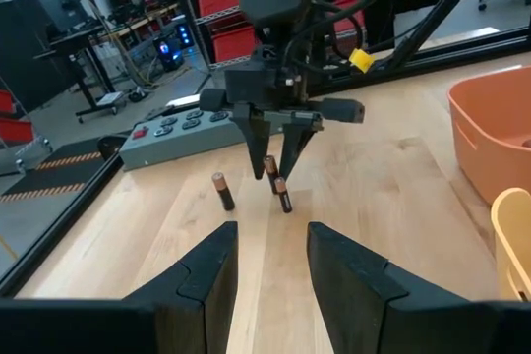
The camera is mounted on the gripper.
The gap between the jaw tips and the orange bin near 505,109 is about 36.2 centimeters.
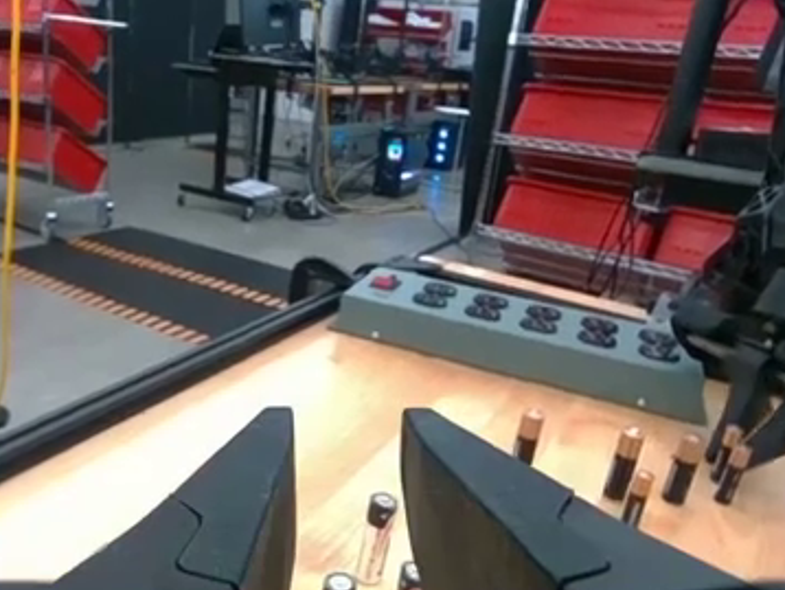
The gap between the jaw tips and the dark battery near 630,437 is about 41.7 centimeters.
